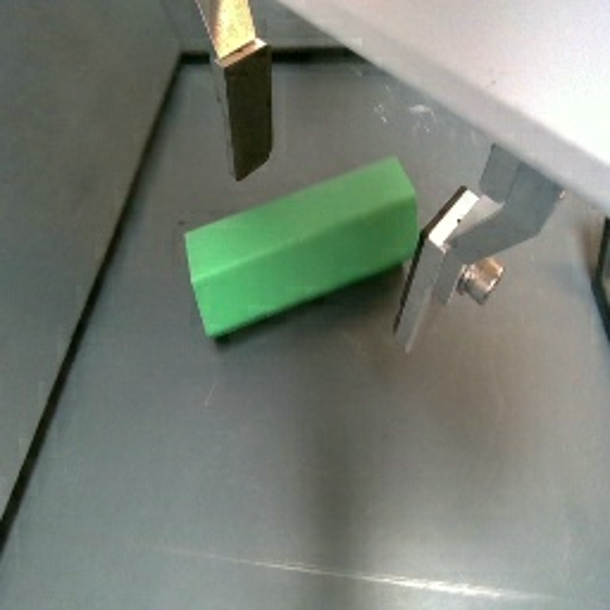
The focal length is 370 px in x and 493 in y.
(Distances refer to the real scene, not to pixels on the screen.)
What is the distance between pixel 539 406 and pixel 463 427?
34mm

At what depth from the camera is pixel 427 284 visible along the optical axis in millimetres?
118

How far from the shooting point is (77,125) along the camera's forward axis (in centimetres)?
20.3

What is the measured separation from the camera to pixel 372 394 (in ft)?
0.534

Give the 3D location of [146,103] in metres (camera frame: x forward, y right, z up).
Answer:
(0.243, -0.099, 0.100)

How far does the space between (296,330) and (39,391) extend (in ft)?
0.381

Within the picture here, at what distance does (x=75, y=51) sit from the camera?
0.212m

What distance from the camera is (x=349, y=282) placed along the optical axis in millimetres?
172

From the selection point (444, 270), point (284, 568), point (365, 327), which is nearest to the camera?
point (444, 270)

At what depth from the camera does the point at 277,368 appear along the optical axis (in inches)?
6.75

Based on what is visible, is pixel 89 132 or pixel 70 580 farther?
pixel 89 132

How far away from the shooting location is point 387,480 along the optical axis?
0.147 m

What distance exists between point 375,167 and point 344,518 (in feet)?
0.367

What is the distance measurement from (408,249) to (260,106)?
3.18 inches

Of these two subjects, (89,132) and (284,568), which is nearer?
(284,568)

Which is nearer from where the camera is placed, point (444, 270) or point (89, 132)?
point (444, 270)

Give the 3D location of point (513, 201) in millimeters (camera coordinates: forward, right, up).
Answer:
(90, 53, 19)

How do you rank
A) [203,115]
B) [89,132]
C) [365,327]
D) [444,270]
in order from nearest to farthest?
[444,270] < [365,327] < [89,132] < [203,115]

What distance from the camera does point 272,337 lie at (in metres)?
0.179

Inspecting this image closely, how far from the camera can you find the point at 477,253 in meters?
0.102

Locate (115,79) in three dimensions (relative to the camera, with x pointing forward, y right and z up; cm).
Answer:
(22.8, -11.2, 10.5)

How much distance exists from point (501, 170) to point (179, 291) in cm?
15.3

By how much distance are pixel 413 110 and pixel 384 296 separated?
4.52 inches
